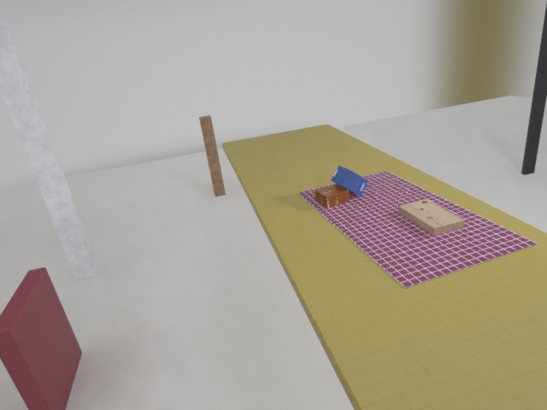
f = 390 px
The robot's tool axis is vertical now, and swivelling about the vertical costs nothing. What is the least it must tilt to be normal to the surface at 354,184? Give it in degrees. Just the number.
90

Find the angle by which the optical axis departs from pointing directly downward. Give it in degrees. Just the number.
66

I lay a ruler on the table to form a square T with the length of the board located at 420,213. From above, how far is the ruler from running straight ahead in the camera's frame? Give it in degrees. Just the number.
73

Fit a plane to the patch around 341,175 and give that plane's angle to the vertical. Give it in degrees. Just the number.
38

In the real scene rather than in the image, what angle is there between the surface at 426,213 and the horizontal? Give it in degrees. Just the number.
1

